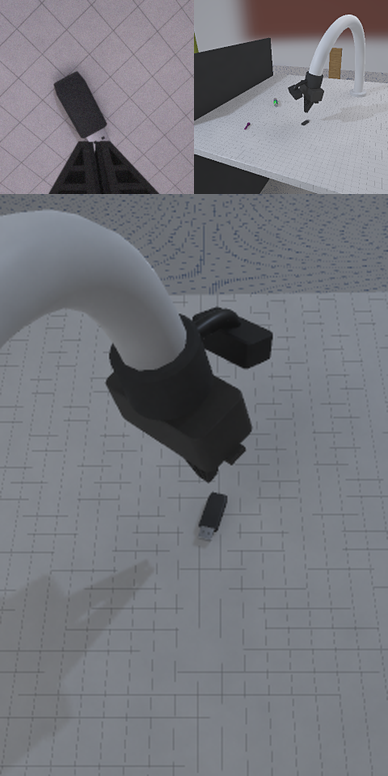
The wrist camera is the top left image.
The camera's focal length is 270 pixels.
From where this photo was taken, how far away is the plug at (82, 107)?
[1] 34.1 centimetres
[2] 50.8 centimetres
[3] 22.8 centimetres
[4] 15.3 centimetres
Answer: 4
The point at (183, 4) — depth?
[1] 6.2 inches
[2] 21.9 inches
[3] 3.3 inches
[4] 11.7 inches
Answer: 1
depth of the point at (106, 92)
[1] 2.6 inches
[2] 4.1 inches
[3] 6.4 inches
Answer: 3
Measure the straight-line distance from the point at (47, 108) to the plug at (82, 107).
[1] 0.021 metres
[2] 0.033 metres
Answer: 1
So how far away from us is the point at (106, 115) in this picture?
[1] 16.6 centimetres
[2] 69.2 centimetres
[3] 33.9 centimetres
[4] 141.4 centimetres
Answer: 1
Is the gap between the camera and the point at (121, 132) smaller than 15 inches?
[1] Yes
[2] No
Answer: 1
